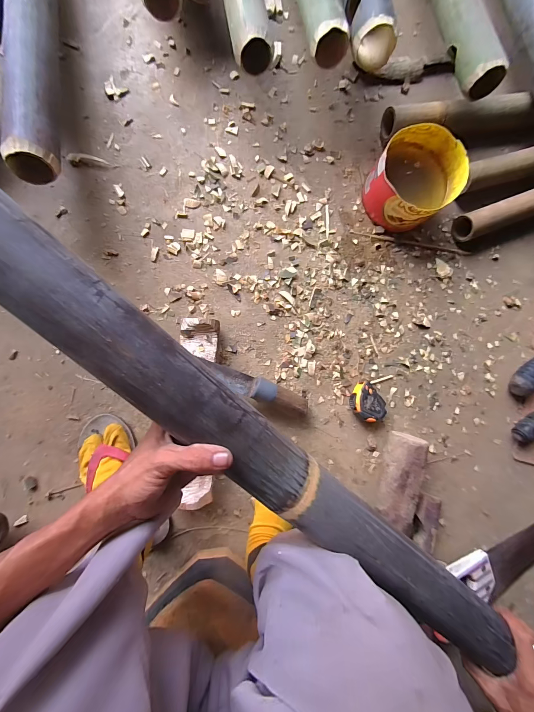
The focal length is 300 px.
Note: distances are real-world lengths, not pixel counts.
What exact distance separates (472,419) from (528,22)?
744mm

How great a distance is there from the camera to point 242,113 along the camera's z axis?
56.6cm

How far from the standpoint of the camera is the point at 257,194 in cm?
56.8

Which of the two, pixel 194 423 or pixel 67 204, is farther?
pixel 67 204

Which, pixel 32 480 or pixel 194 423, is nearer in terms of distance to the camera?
pixel 194 423

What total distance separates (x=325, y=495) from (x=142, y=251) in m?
0.499

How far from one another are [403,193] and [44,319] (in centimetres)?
68.0

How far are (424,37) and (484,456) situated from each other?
0.859 m

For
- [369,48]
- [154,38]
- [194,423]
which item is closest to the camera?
[194,423]

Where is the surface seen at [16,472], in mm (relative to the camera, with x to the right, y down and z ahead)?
(-420, 197, 504)

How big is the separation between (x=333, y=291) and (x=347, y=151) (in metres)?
0.281

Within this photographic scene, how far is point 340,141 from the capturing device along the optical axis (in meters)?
0.595

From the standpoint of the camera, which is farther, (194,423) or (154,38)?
(154,38)

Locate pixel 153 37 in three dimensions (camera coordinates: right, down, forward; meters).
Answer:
(-0.205, -0.575, 0.541)

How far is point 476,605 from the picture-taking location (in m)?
0.349

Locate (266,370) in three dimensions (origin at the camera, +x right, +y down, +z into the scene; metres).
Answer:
(0.000, 0.028, 0.563)

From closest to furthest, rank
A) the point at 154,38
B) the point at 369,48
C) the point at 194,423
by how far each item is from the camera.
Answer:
the point at 194,423 → the point at 369,48 → the point at 154,38

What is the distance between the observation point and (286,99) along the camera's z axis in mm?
579

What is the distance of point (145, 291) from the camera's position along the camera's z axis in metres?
0.544

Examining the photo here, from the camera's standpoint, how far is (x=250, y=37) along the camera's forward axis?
1.396ft

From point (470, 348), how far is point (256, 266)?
0.460 metres

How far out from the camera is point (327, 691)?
0.492 ft

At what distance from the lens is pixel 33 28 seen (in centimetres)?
41.0
